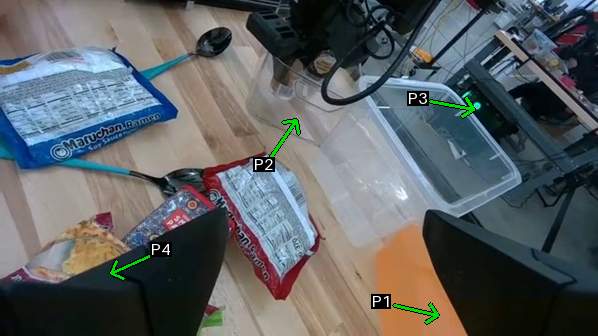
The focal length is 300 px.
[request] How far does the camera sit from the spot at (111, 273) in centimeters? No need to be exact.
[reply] I'd estimate 6 cm.
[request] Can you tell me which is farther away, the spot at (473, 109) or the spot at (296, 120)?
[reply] The spot at (473, 109) is further.
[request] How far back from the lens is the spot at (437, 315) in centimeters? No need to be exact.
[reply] The camera is 41 cm from the spot at (437, 315).
